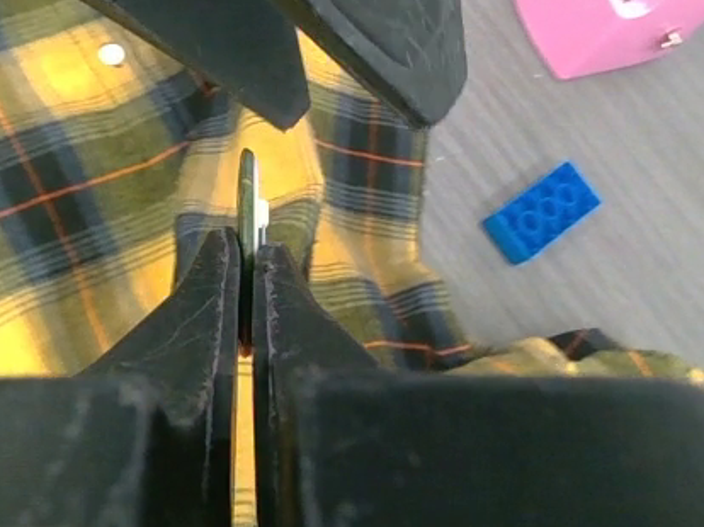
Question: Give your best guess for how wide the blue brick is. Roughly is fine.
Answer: about 3 cm

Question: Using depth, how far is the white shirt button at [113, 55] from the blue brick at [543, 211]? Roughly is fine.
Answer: about 26 cm

